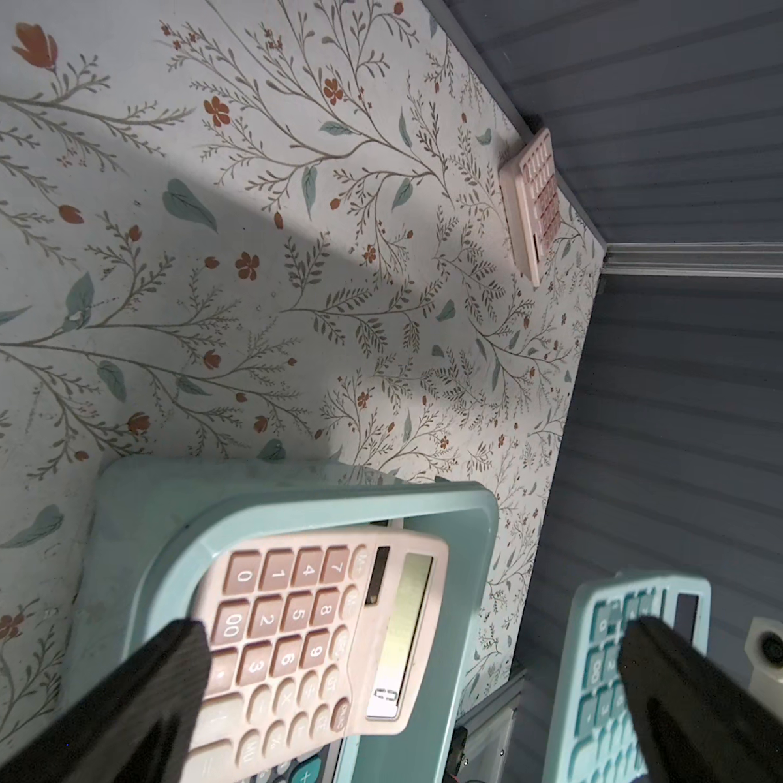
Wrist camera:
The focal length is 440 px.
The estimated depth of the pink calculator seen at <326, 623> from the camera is 226 millimeters.
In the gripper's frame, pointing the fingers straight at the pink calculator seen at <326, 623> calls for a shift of 42 millimeters to the left and 114 millimeters down.
